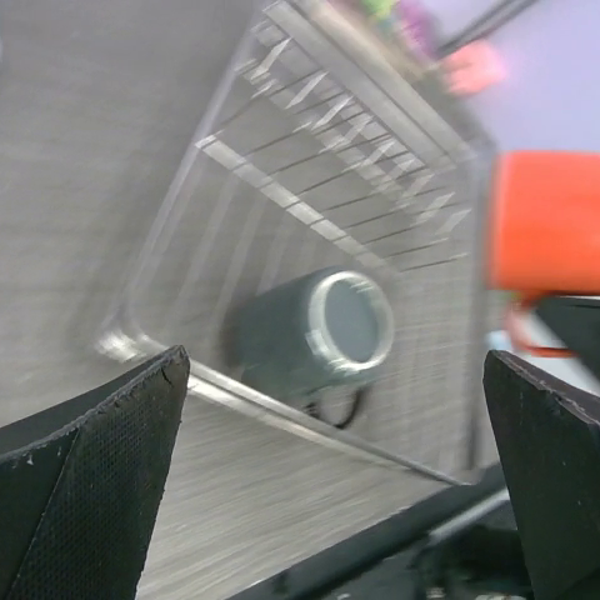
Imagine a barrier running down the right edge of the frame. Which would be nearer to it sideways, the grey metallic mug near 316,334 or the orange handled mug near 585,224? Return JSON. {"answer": "the orange handled mug"}
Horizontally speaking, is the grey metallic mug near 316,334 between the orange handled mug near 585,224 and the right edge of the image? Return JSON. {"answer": "no"}
